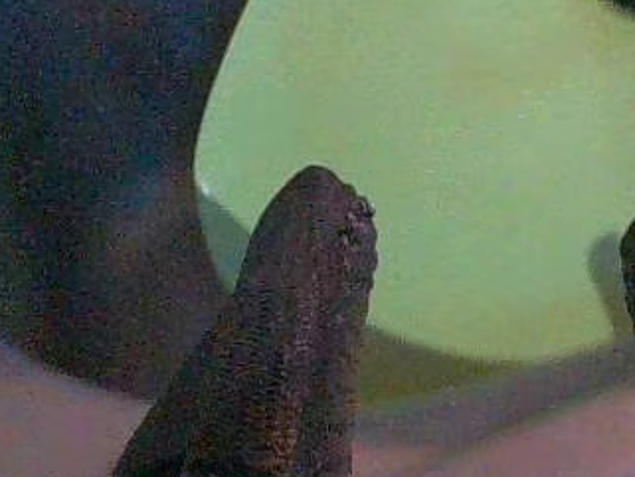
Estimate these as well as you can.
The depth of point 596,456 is 16.1 centimetres.
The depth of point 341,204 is 9.6 centimetres.
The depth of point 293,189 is 9.9 centimetres.
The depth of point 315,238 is 8.7 centimetres.
